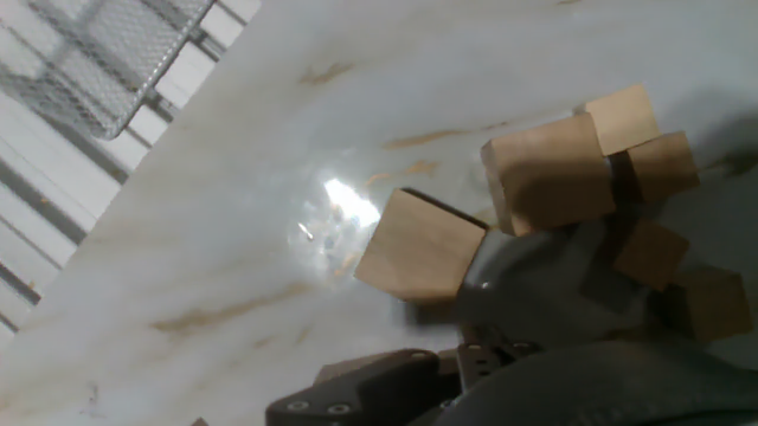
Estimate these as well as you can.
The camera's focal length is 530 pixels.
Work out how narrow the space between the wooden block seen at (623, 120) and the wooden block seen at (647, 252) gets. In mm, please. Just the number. 34
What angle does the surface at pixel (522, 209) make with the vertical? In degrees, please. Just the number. 88
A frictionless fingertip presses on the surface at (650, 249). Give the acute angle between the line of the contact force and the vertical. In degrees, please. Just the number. 2
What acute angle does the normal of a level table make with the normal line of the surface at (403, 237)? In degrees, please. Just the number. 1
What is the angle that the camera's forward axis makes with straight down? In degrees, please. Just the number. 4
